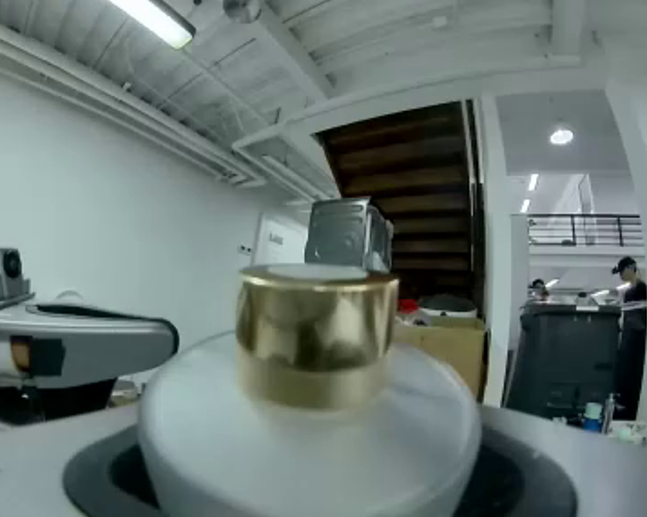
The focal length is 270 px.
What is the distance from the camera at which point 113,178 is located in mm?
2031

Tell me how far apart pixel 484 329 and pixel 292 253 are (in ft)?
10.236

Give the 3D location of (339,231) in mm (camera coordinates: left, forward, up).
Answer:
(-117, 1946, 194)

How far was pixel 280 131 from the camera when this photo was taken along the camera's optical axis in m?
2.182

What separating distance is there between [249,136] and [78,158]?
1498 mm

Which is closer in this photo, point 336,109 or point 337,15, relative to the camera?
point 337,15

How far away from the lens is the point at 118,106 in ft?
5.667

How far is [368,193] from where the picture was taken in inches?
104.43

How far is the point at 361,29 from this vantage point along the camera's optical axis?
1.463 m

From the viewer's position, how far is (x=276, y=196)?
3.863 metres

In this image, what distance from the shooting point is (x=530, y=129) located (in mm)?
3087

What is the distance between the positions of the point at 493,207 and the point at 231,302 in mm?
2885

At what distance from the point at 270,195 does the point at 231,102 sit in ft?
5.303

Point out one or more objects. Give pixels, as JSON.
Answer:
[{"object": "gold cap", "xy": [316, 314]}, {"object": "bottle", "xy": [303, 459]}]

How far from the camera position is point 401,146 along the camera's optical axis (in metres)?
2.281

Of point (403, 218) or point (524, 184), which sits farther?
point (524, 184)

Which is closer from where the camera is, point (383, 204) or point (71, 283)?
point (71, 283)

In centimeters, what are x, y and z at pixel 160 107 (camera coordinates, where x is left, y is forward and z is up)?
(161.3, 230.9, 151.9)
